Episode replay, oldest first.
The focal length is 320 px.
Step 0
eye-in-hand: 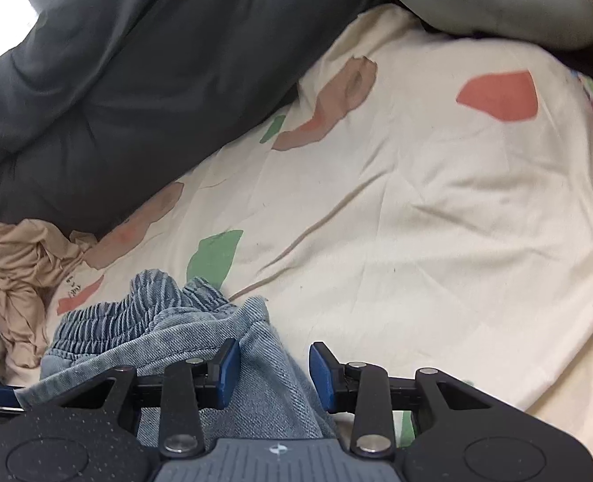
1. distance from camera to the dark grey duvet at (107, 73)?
14.5 in
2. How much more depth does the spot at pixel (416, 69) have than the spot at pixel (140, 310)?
3.4 in
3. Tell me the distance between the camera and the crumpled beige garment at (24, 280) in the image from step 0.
15.1 in
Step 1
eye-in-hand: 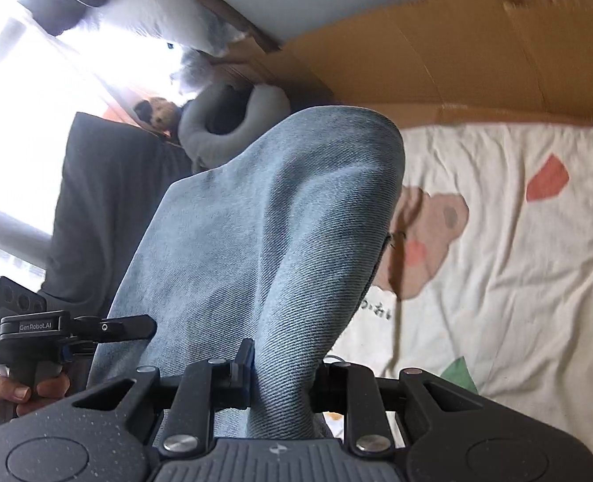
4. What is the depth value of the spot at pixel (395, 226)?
19.3 in
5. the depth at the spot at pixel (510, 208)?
14.6 in
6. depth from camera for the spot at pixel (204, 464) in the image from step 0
1.7 in
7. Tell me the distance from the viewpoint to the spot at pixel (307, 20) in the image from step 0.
13.6 in
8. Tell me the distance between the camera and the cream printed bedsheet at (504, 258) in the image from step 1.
13.9 in
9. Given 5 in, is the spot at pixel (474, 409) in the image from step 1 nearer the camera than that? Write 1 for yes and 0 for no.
1
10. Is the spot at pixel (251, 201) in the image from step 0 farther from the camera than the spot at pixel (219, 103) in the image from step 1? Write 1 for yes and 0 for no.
0
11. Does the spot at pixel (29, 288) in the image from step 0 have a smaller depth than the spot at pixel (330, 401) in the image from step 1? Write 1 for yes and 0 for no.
0
